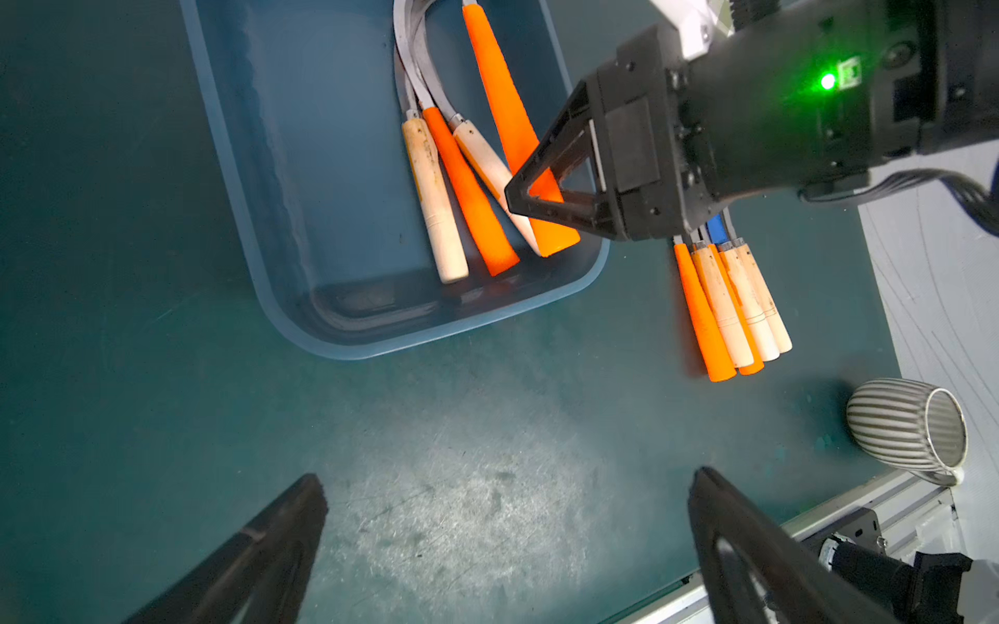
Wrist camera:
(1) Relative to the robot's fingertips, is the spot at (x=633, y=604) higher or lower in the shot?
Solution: Lower
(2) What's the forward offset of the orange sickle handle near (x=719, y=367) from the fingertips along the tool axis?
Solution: 243 millimeters
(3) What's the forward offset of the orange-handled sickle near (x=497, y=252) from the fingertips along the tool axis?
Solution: 230 millimeters
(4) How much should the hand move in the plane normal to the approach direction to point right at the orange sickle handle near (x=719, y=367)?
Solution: Right by 240 millimeters, down by 137 millimeters
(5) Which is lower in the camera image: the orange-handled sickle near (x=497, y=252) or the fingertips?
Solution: The fingertips
